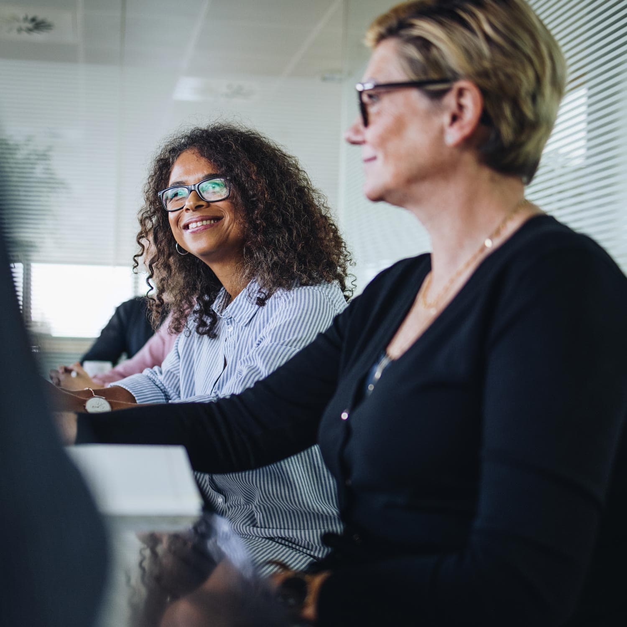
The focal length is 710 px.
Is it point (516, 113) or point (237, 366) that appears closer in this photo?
point (516, 113)

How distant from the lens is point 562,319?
0.66m

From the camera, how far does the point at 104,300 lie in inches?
229

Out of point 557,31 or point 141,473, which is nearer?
point 141,473

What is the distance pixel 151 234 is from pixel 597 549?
5.48 feet

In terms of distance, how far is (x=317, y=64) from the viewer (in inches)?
228

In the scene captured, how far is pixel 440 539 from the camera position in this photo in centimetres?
75

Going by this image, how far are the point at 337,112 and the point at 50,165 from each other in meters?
2.43

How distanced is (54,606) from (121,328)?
3.29 meters

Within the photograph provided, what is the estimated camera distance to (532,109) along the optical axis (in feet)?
2.80

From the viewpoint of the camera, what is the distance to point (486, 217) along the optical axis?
0.85 meters

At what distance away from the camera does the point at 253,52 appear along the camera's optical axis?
18.5 ft

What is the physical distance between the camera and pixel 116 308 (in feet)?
11.8

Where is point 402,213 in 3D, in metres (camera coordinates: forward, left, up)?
(4.57, -0.57, 0.64)

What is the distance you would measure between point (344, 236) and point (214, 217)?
382 cm

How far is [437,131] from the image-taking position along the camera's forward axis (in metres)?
0.85

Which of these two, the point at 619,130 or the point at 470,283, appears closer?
the point at 470,283

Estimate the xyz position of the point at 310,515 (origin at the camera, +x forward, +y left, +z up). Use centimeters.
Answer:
(131, 0, -37)

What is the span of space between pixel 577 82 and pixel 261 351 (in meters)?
2.17

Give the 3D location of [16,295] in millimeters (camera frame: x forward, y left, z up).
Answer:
(306, 127, 8)

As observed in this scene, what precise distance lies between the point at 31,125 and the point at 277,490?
207 inches

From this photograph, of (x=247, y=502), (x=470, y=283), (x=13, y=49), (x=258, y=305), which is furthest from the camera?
(x=13, y=49)

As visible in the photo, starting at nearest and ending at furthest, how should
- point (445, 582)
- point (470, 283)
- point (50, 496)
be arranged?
point (50, 496), point (445, 582), point (470, 283)
